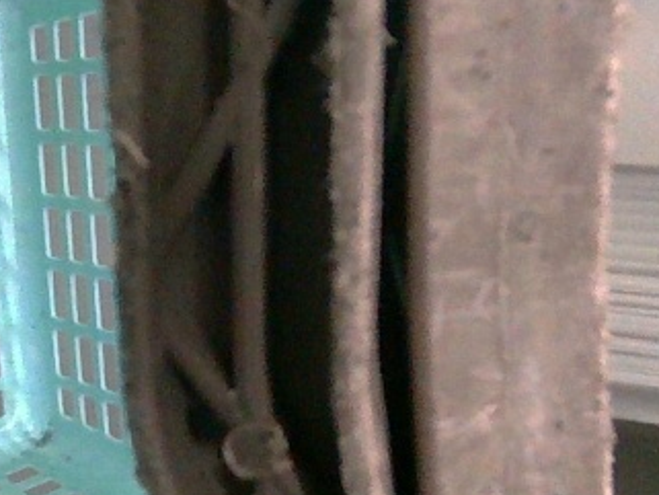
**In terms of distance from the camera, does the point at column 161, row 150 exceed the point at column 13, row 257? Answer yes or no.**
no

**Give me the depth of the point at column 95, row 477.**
around 33.9 cm

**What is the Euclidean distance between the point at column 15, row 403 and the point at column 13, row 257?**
around 6.9 cm

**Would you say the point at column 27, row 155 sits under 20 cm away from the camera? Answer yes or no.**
no

